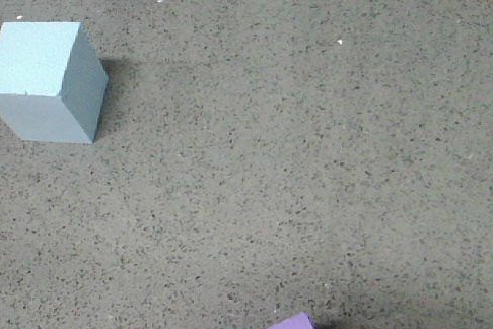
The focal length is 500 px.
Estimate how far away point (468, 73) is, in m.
0.341
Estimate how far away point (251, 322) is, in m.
0.309
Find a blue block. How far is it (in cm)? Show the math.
Position in the image: (46, 81)
Opposite edges: (41, 140), (46, 22)
Apparent size = √((46 − 41)² + (140 − 22)²) = 118 px
Actual size ≈ 8.3 cm
Depth = focal length × actual size ÷ apparent size = 500 × 8.3 ÷ 118 = 35.2 cm
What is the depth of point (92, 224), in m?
0.354
